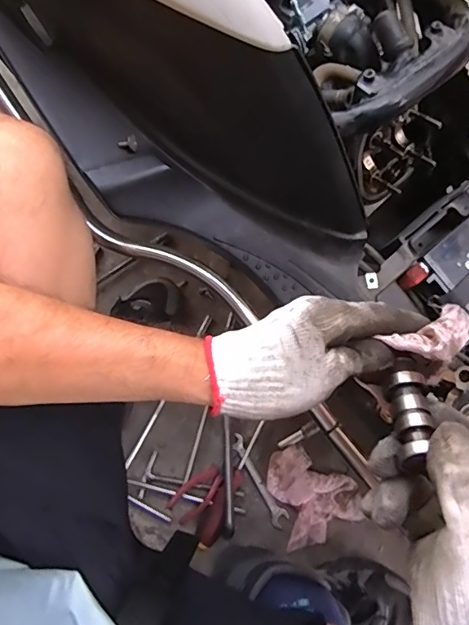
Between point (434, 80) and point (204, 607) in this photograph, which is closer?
point (434, 80)

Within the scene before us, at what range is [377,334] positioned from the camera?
311 mm

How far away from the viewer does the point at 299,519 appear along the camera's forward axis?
0.713 metres

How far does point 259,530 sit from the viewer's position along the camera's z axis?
2.383 feet

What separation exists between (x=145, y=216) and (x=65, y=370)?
0.583 ft

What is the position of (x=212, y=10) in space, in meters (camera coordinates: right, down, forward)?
(-0.014, -0.194, 0.283)

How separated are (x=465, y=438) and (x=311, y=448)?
514 mm

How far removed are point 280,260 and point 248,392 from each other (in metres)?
0.189

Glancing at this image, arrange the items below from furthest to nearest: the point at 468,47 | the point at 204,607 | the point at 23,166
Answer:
the point at 204,607
the point at 468,47
the point at 23,166

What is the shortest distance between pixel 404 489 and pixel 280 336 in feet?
0.406

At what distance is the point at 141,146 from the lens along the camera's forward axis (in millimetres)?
417

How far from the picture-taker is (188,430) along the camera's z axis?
0.770 m

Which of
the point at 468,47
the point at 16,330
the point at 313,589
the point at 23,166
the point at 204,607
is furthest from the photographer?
the point at 313,589

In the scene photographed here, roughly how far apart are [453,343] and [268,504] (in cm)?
51.3

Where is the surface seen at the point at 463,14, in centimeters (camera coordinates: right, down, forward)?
(20.7, -26.9, 38.4)

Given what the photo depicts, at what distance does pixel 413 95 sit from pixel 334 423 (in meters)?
0.307

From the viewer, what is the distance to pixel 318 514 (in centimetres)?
71.2

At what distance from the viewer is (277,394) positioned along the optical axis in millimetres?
296

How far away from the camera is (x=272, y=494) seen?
727mm

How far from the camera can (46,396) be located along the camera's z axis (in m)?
0.312

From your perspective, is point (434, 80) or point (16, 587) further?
point (434, 80)

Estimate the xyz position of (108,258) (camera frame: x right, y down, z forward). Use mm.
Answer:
(-231, -103, 867)

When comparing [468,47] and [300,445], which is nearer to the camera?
[468,47]
